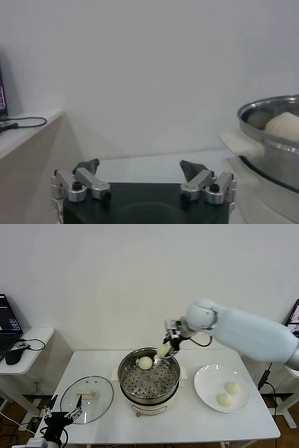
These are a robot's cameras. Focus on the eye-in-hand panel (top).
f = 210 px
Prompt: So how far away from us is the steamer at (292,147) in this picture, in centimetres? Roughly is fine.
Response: Estimated at 29 centimetres.

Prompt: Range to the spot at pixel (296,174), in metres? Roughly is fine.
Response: 0.29 metres.

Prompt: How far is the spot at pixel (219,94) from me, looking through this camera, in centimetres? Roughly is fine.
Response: It's 71 centimetres away.

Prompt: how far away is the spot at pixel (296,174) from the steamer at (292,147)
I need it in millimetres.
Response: Around 38 millimetres, point to point.

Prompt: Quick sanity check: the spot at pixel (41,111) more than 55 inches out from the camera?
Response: Nope.

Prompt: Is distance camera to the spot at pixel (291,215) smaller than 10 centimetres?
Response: Nope.

